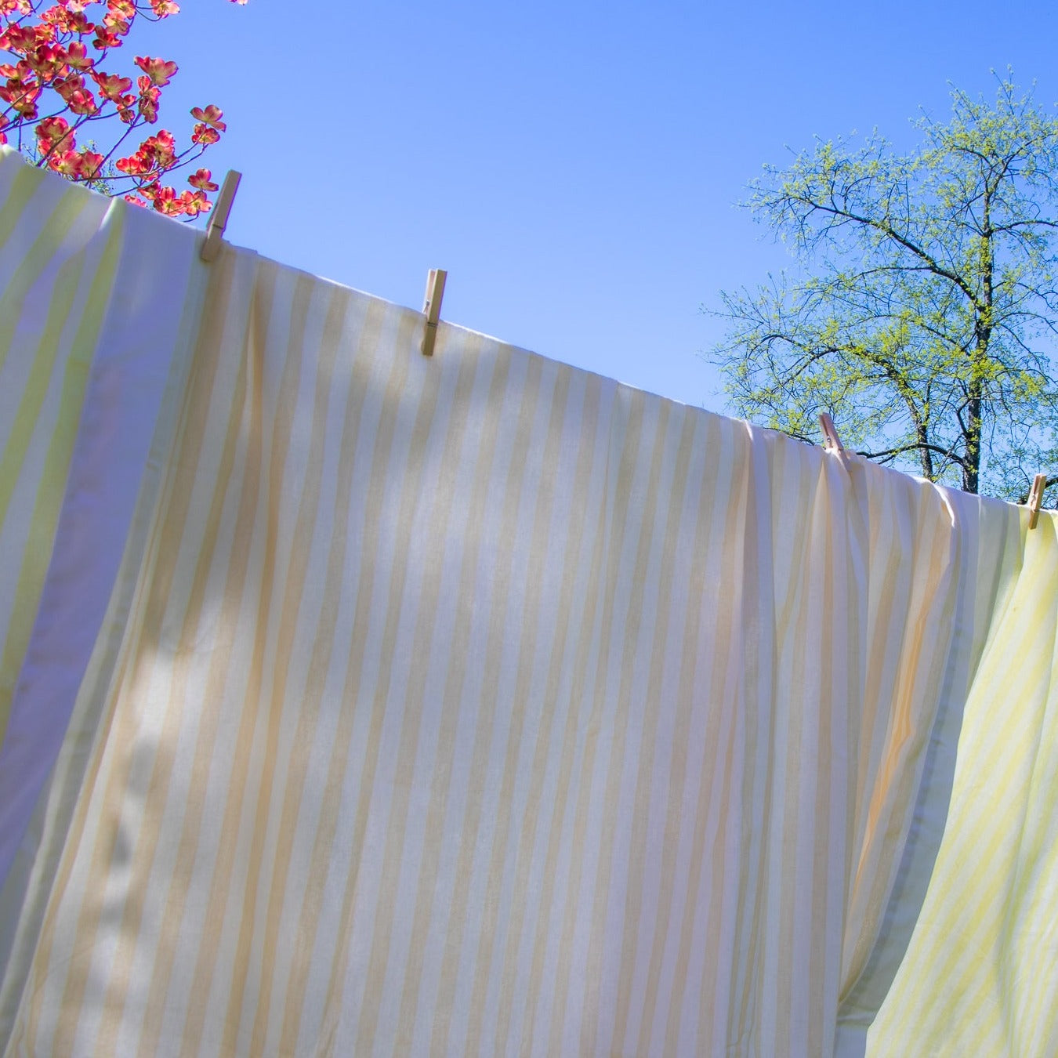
what depth is the wooden clothespin at (220, 217) at
approximately 119 centimetres

Say the depth of the surface at (254, 892).
approximately 124 centimetres

Distance of the surface at (921, 616) from the lens?
approximately 156 centimetres

Please compute the straight-line distance between the wooden clothespin at (220, 217) and the surface at (921, 616).
approximately 79 centimetres

Looking at this photo, what's the depth of the surface at (53, 678)?
approximately 110 centimetres

Give the depth of the surface at (497, 675) relative to the camera.
approximately 133 centimetres

